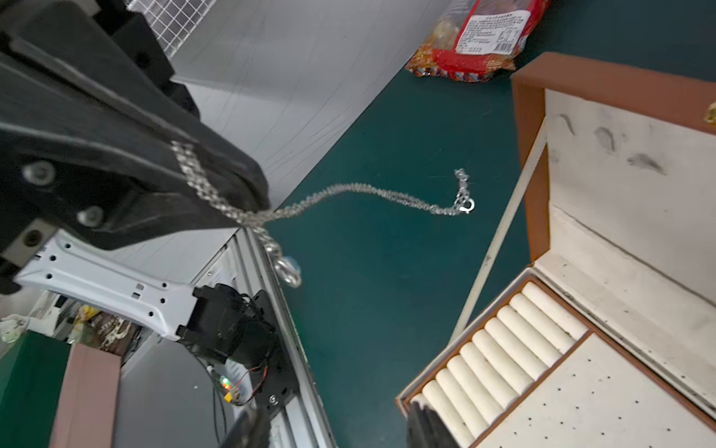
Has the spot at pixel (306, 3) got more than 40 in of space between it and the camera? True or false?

false

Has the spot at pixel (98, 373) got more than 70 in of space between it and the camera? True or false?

false

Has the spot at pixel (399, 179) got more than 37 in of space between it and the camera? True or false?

false

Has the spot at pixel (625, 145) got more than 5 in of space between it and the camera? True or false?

true

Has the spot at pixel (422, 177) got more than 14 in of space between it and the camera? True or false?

true

